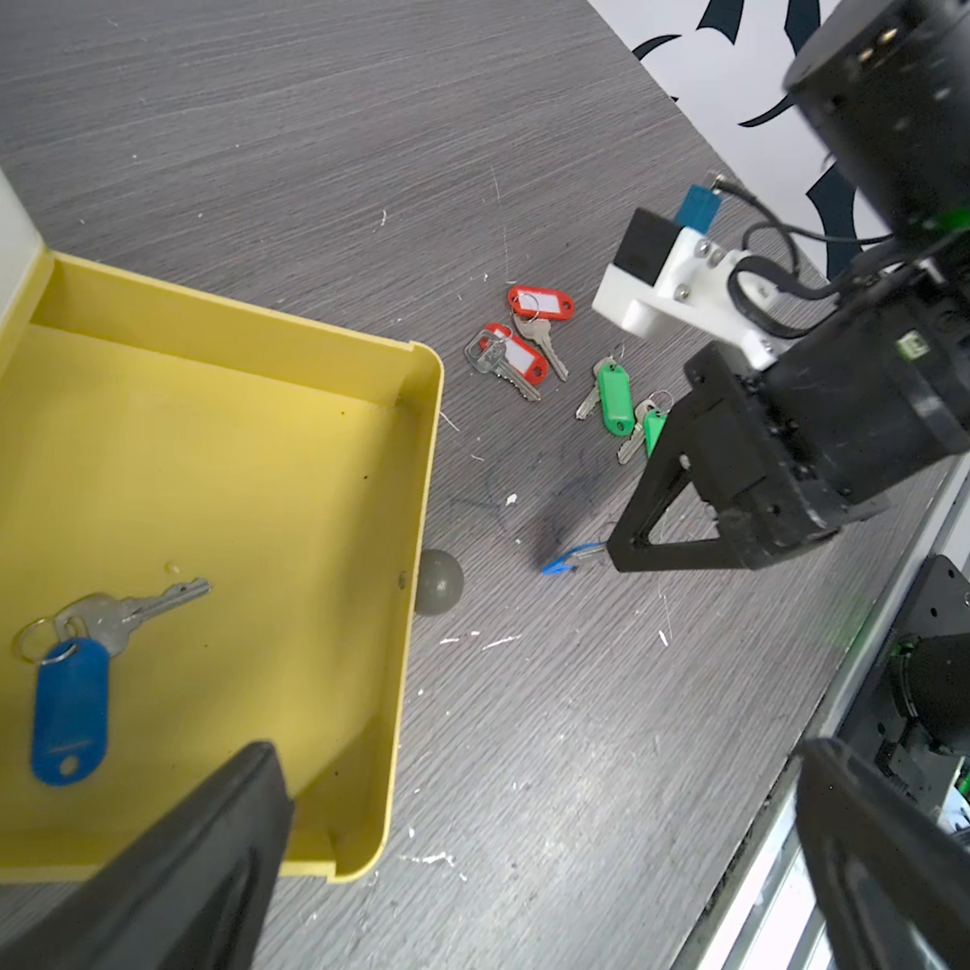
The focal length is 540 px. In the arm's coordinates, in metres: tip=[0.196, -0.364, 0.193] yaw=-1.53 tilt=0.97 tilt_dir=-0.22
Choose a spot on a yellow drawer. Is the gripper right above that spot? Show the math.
Yellow drawer: at (201, 436)
Spot straight below the gripper: (395, 757)
Gap right in the image ≈ -0.108 m
Gap up in the image ≈ 0.132 m
Image right, in the arm's axes = (cos(yaw), sin(yaw)) = (cos(-1.53), sin(-1.53)) = (0.041, -0.999)
Image up, in the arm's axes = (-sin(yaw), cos(yaw)) = (0.999, 0.041)
Move = gap right × image right + gap up × image up = -0.108 × (0.041, -0.999) + 0.132 × (0.999, 0.041) = (0.127, 0.113) m
Target = tip + move = (0.196, -0.364) + (0.127, 0.113) = (0.323, -0.251) m
Length of the move = √(0.127² + 0.113²) = 0.170 m
Lined up (within 0.02 m)? 0.170 ≥ 0.02, so no
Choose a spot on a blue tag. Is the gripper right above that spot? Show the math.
Blue tag: at (72, 681)
Spot straight below the gripper: (395, 757)
Gap right in the image ≈ -0.128 m
Gap up in the image ≈ 0.025 m
Image right, in the arm's axes = (cos(yaw), sin(yaw)) = (cos(-1.53), sin(-1.53)) = (0.041, -0.999)
Image up, in the arm's axes = (-sin(yaw), cos(yaw)) = (0.999, 0.041)
Move = gap right × image right + gap up × image up = -0.128 × (0.041, -0.999) + 0.025 × (0.999, 0.041) = (0.020, 0.129) m
Target = tip + move = (0.196, -0.364) + (0.020, 0.129) = (0.216, -0.235) m
Length of the move = √(0.020² + 0.129²) = 0.131 m
Lined up (within 0.02 m)? 0.131 ≥ 0.02, so no
